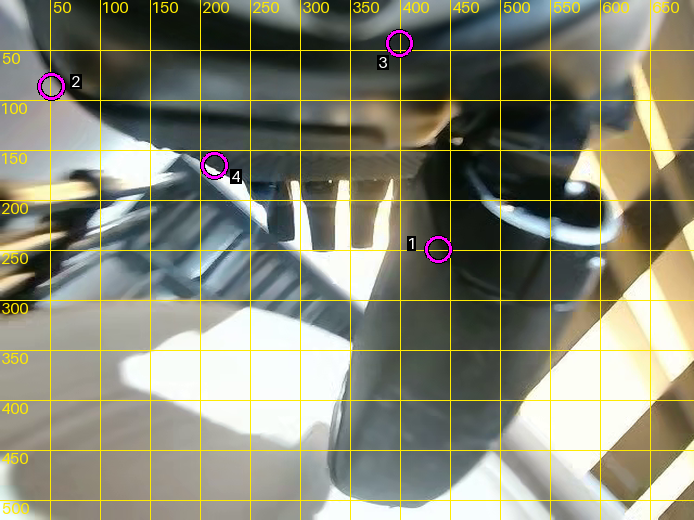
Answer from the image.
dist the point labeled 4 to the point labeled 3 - 2 inches.
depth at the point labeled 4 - 3 inches.
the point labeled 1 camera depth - 2 inches.
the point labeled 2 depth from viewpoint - 8 inches.
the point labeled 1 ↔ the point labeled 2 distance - 11 inches.
